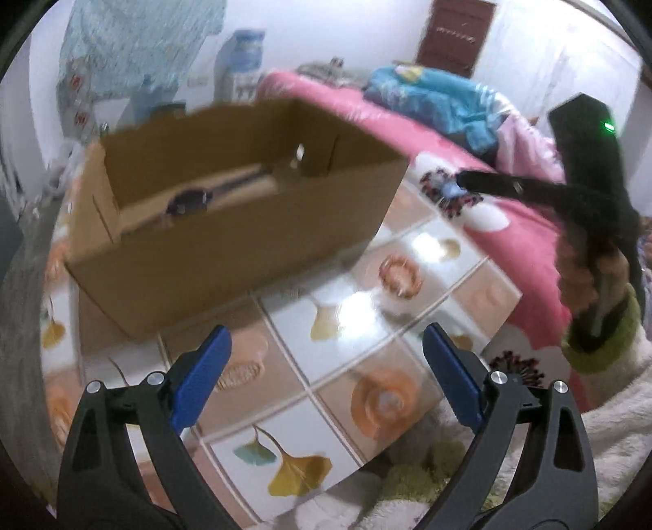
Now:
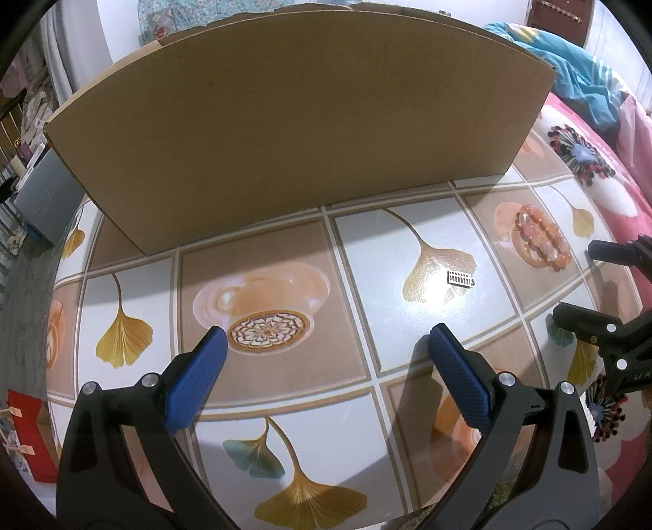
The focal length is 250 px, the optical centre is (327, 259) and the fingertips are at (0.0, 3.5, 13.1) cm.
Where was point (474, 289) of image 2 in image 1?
[356, 324]
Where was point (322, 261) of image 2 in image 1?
[259, 327]
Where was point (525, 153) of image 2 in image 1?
[395, 210]
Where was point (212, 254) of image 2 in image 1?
[186, 333]
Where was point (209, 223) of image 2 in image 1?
[180, 313]
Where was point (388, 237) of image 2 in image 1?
[296, 304]
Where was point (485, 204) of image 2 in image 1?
[360, 264]
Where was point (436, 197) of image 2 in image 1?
[325, 268]
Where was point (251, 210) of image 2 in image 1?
[206, 301]
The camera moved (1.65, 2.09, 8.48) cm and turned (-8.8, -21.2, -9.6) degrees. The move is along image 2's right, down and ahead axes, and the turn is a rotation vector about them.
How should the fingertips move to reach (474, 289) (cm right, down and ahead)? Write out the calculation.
Same point in image 1: (356, 324)
Lens distortion: too large to triangulate
Estimated depth ≈ 12.5 cm
Right of the camera ≈ 8.4 cm
Down from the camera ≈ 1.7 cm
Offset = (right, down, depth) − fingertips = (8.4, 1.7, 12.5) − (0.0, 3.5, 13.1) = (8.4, -1.8, -0.6) cm
If I closed now, would that point be between the fingertips? no
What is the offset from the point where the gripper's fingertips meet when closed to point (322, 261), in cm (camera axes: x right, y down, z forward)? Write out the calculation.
Same point in image 1: (259, 327)
Lens distortion: too large to triangulate
Estimated depth ≈ 13.6 cm
Right of the camera = (x − centre x) × depth / focal length = (322 − 327) × 13.6 / 250 = -0.3 cm
Down from the camera = (y − centre y) × depth / focal length = (261 − 259) × 13.6 / 250 = 0.1 cm
Offset = (right, down, depth) − fingertips = (-0.3, 0.1, 13.6) − (0.0, 3.5, 13.1) = (-0.3, -3.4, 0.5) cm
If I closed now, would that point be between the fingertips? no
